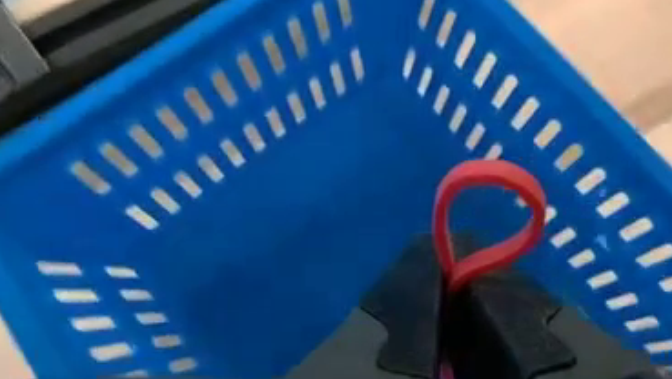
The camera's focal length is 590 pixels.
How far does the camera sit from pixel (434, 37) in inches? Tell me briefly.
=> Approximately 5.6 inches.
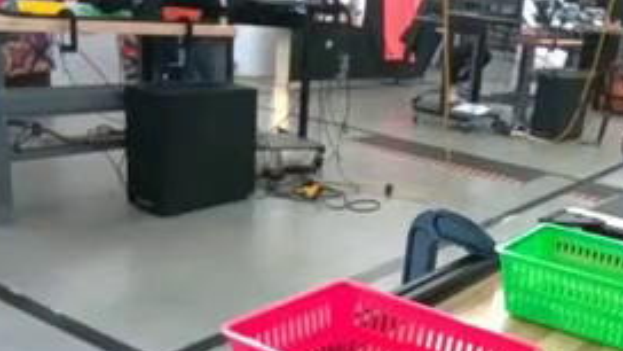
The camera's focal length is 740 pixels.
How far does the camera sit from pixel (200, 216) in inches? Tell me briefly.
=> Approximately 146.5 inches.
